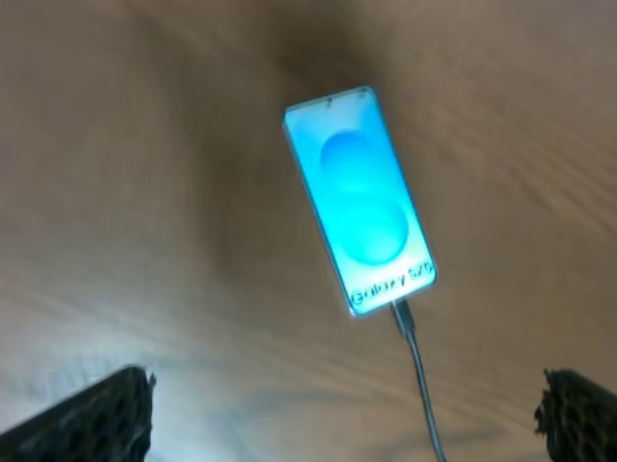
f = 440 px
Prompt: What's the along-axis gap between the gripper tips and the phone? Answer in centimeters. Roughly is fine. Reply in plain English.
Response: 20 centimetres in the pointing direction.

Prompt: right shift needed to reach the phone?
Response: yes

